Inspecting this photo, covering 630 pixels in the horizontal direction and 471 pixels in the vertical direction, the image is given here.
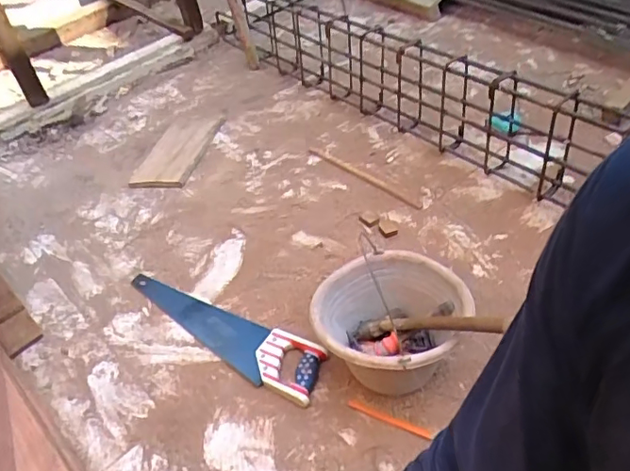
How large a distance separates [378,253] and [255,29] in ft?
4.370

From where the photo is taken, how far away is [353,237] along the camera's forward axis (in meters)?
1.295

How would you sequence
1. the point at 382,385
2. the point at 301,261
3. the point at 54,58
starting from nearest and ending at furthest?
1. the point at 382,385
2. the point at 301,261
3. the point at 54,58

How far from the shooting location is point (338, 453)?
3.061 ft

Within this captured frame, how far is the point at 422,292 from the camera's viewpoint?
102.8 cm

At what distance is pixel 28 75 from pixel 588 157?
5.952 feet

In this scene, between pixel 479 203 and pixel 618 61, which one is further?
pixel 618 61

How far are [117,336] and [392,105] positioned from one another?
39.04 inches

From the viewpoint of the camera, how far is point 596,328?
267mm

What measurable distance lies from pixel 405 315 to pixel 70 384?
684 millimetres

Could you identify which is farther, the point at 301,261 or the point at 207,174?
the point at 207,174

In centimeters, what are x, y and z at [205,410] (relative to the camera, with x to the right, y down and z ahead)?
(-20.4, 32.5, 103.4)

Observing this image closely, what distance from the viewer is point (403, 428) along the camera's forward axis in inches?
36.92

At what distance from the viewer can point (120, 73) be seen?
206.2cm

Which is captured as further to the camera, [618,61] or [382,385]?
[618,61]

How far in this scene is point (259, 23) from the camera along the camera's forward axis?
2098mm

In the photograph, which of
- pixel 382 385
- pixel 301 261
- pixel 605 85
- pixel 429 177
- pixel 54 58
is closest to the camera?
pixel 382 385

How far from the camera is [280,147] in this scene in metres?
1.622

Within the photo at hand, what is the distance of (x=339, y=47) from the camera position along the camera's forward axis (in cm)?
182.9

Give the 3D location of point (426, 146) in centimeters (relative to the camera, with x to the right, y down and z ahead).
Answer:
(30.5, -24.3, 151.8)

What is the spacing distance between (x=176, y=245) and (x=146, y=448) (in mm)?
539

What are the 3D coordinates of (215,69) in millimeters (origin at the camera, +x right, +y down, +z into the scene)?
(-369, -617, 2060)

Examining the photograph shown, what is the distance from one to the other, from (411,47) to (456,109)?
0.203 m
